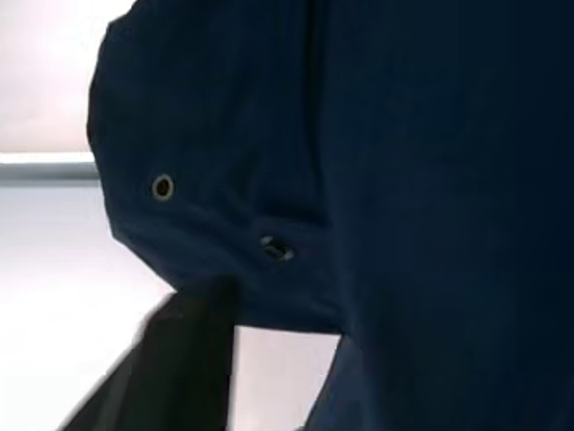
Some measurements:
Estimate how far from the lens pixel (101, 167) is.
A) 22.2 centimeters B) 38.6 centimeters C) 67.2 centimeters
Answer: A
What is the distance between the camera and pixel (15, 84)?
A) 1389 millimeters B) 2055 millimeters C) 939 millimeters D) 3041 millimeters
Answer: C
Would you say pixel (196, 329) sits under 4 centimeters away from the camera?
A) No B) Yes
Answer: A
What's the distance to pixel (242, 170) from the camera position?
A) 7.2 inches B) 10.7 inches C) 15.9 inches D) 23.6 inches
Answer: A
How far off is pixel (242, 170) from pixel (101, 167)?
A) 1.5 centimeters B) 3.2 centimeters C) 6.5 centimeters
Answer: C
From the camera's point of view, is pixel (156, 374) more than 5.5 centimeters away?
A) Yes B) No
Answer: A
